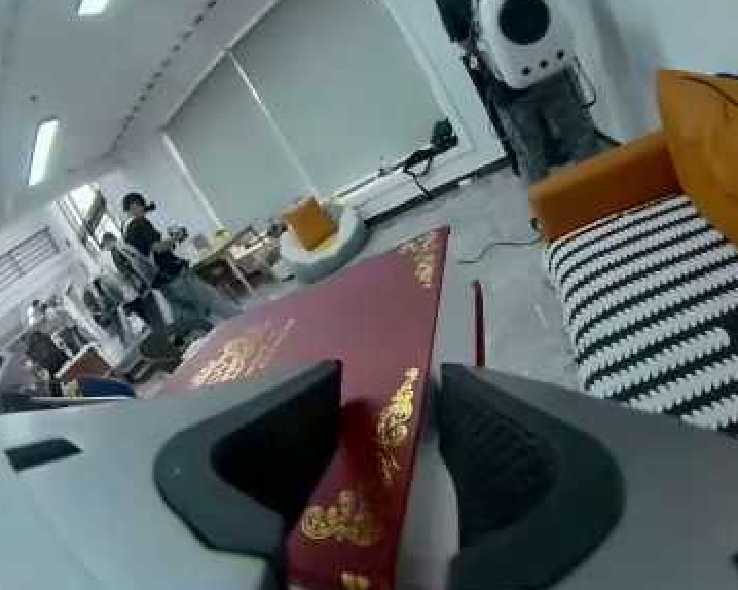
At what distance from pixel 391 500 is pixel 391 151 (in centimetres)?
316.0

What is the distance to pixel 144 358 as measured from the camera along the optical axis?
5.317ft

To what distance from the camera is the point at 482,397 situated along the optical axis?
0.084m

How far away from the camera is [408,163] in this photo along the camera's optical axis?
2.767 meters

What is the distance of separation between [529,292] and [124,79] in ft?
13.840

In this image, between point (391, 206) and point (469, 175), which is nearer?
point (469, 175)

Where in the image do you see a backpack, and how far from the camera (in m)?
(512, 33), 0.728 m

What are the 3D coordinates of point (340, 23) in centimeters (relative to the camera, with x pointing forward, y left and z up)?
(215.7, 32.5, 246.2)

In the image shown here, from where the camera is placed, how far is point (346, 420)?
11.4 centimetres

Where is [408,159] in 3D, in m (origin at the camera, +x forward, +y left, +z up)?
(2.753, -0.369, 1.293)

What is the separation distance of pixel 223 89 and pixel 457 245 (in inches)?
127.38

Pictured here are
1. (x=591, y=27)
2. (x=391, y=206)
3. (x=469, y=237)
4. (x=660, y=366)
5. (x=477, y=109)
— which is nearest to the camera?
(x=660, y=366)

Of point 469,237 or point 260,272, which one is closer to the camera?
point 469,237

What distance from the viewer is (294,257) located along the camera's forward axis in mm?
2918

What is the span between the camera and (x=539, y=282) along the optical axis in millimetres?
1281

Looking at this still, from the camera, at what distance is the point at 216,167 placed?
3.655 meters

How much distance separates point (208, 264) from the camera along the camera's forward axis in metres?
3.688

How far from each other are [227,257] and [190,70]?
227.4cm
